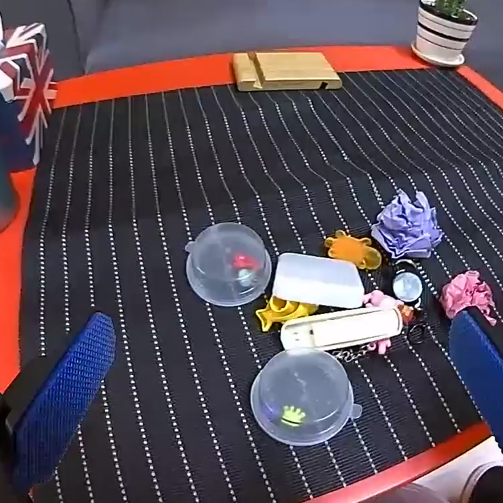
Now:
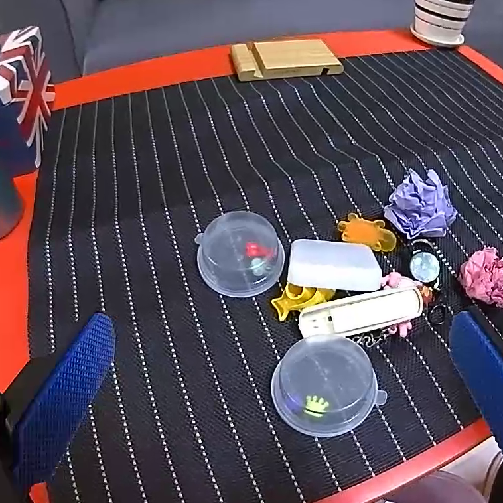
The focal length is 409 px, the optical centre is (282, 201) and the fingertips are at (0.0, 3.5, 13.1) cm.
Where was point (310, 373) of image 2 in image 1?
[288, 384]
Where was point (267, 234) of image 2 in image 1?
[256, 246]
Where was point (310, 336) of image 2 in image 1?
[291, 348]
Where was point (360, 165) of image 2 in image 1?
[351, 183]
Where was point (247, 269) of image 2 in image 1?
[234, 279]
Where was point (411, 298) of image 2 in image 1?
[391, 317]
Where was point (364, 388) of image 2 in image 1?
[340, 401]
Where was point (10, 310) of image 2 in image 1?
[3, 303]
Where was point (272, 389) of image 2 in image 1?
[251, 398]
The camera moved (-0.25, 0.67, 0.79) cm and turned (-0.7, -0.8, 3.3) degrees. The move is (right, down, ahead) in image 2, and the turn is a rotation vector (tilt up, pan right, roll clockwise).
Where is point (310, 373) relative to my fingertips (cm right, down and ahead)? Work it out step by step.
Same point in image 1: (288, 384)
Lens distortion: too large to triangulate
Depth by eye ≈ 20.5 cm
Right of the camera ≈ 1.5 cm
Down from the camera ≈ 9.2 cm
Offset = (right, down, depth) - fingertips = (1.5, 9.2, 20.5) - (0.0, 3.5, 13.1) = (1.5, 5.7, 7.4) cm
If I closed now, would that point be between the fingertips? no
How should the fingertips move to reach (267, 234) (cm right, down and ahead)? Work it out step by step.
Same point in image 1: (256, 246)
Lens distortion: small
Without the rotation = (256, 246) rotated by (0.7, 0.8, -3.3) degrees = (264, 242)
Parallax in y = 242 - 234 = 8 px, too small to triangulate
Depth by eye ≈ 27.0 cm
Right of the camera = (x - centre x) · depth / focal length = (267 - 282) · 27.0 / 409 = -1.0 cm
Down from the camera = (y - centre y) · depth / focal length = (234 - 201) · 27.0 / 409 = 2.2 cm
Offset = (right, down, depth) - fingertips = (-1.0, 2.2, 27.0) - (0.0, 3.5, 13.1) = (-1.0, -1.3, 13.9) cm
If I closed now, would that point be between the fingertips? no
